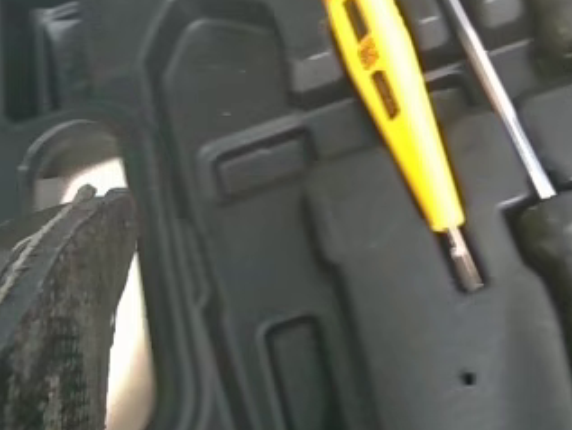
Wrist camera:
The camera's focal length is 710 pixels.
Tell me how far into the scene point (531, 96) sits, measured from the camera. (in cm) 16.8
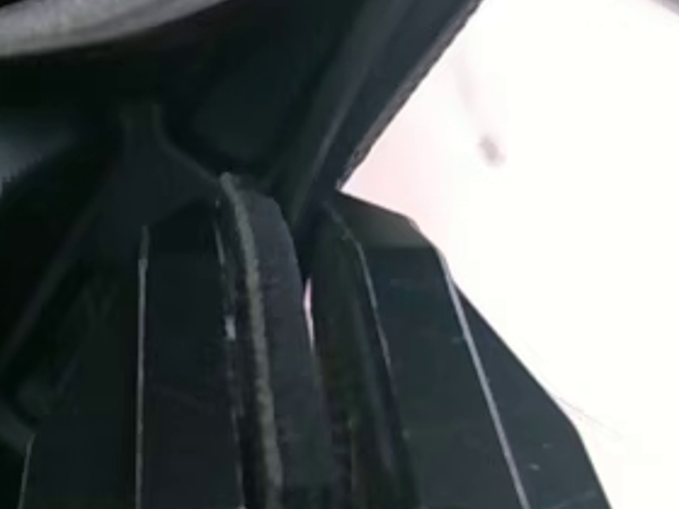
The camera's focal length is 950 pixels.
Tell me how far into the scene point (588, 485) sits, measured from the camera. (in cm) 6.5
